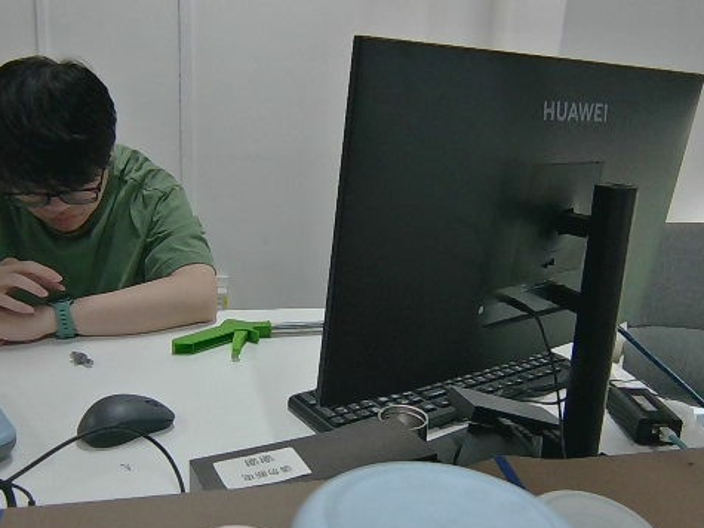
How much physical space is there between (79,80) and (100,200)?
222 millimetres

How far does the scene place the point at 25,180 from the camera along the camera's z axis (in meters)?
0.992

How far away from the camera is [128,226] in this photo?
120.9 cm

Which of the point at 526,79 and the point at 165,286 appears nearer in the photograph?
the point at 526,79

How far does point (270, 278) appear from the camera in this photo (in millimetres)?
2507

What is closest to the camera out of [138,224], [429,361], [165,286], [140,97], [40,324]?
[429,361]

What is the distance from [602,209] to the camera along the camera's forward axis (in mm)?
643

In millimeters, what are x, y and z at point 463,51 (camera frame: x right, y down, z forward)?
(92, -175, 569)

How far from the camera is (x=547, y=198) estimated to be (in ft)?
2.241

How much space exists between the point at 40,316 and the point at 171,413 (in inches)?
13.01

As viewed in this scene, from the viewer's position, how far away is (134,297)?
42.78 inches

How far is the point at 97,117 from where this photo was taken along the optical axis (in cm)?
105.1

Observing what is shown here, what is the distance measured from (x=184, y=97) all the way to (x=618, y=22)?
1.327 metres

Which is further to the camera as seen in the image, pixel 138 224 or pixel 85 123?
pixel 138 224

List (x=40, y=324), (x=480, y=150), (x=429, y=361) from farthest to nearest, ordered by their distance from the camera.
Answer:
1. (x=40, y=324)
2. (x=429, y=361)
3. (x=480, y=150)

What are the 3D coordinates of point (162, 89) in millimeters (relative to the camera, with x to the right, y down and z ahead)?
(-613, -563, 2235)

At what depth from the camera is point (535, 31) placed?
1910 millimetres

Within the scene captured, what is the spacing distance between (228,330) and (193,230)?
0.757ft

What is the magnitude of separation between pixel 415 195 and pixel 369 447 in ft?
0.853

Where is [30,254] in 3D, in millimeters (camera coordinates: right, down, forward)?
(-553, -16, 1182)

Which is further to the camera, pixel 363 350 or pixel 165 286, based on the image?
pixel 165 286

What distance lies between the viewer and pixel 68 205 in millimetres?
1063

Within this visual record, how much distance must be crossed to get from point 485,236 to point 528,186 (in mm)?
67
